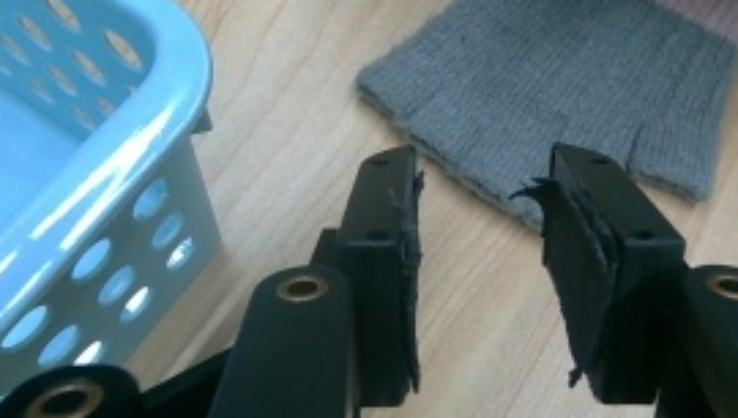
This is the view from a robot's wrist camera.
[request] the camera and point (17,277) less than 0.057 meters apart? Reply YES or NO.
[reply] NO.
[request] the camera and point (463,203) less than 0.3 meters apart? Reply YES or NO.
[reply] YES.
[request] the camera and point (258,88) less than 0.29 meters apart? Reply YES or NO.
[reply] YES.
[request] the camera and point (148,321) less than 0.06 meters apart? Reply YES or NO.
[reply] NO.
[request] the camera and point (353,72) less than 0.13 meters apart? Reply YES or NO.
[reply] NO.
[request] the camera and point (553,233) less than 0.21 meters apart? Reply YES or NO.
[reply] YES.
